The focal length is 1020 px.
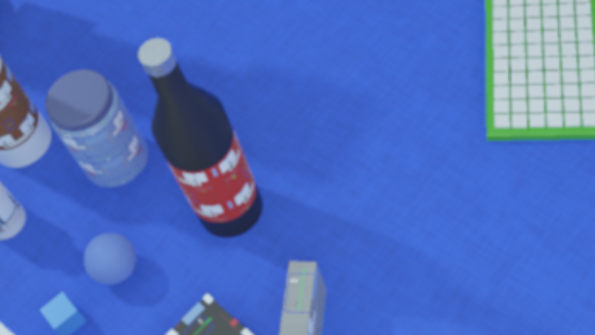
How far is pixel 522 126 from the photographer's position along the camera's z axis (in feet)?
3.714

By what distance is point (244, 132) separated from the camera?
3.976 ft

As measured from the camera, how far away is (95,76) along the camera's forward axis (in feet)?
3.658

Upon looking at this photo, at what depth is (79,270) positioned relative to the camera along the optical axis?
3.791ft

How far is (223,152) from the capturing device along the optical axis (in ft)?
3.324

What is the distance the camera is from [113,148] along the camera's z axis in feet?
3.733

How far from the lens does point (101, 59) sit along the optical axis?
1306 mm
